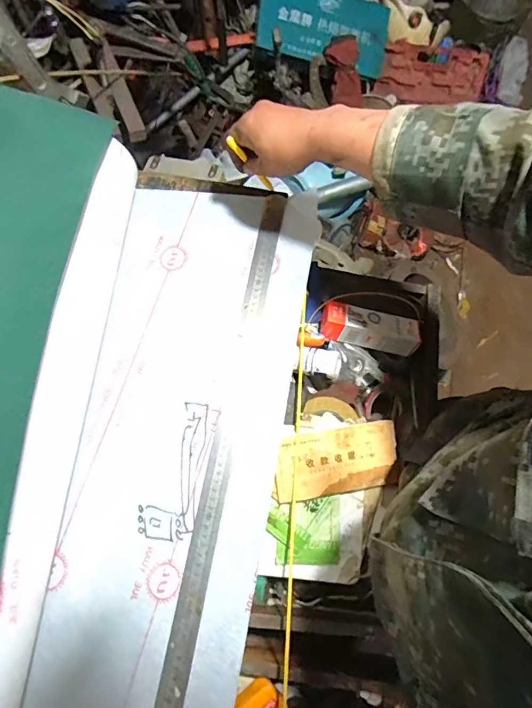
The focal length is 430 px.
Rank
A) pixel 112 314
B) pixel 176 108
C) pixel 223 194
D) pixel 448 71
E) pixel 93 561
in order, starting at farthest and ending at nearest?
pixel 448 71, pixel 176 108, pixel 223 194, pixel 112 314, pixel 93 561

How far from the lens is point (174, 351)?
1.796 feet

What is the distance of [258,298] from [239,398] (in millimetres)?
136

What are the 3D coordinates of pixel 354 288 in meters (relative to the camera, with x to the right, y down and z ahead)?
(0.143, -0.107, 0.691)

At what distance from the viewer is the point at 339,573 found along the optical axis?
0.571m

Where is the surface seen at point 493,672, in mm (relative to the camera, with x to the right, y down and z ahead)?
(118, 164, 220)

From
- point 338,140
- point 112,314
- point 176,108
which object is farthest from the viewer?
point 176,108

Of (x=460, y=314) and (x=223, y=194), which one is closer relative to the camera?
(x=223, y=194)

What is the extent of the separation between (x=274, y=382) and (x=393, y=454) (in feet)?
0.644

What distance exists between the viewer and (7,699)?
40.5 centimetres

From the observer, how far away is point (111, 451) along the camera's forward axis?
51.4cm

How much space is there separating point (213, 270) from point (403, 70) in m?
1.493

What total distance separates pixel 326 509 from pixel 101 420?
0.318 meters

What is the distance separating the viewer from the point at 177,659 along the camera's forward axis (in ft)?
1.476

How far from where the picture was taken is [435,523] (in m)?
0.309

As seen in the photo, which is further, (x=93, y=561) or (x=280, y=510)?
(x=280, y=510)

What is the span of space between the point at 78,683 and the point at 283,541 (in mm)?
268

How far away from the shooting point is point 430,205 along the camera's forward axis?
1.304ft

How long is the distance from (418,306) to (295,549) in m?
0.406

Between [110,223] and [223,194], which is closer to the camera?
[110,223]

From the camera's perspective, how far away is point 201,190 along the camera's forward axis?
0.620 m

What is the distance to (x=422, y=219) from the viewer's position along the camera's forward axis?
41.8 centimetres

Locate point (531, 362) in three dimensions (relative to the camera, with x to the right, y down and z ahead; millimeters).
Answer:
(866, 27, 1388)
